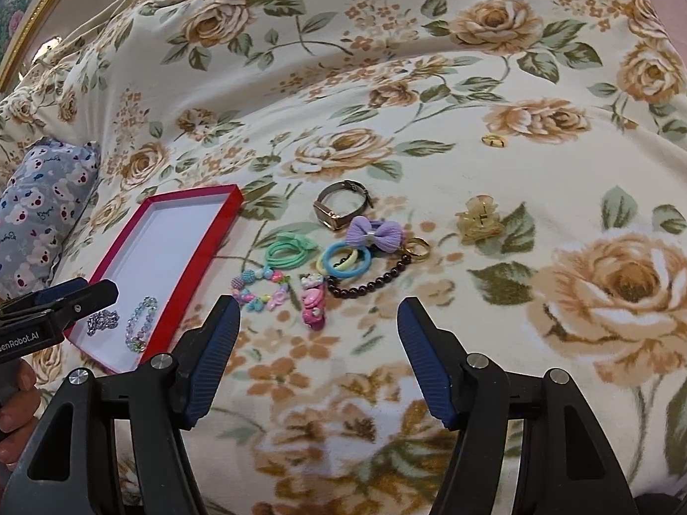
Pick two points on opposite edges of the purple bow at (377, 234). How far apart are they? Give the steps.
Real size ≈ 5.0 cm
Endpoints: (348, 229), (402, 239)
Apparent size = √((402 − 348)² + (239 − 229)²) = 55 px
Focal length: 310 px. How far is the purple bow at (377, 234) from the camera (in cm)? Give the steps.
Depth = focal length × real size / apparent size = 310 × 5.0 / 55 = 28.2 cm
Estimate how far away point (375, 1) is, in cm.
48.1
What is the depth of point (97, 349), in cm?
30.9
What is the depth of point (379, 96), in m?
0.48
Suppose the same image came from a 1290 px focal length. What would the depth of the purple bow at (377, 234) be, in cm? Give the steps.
Depth = focal length × real size / apparent size = 1290 × 5.0 / 55 = 117.3 cm
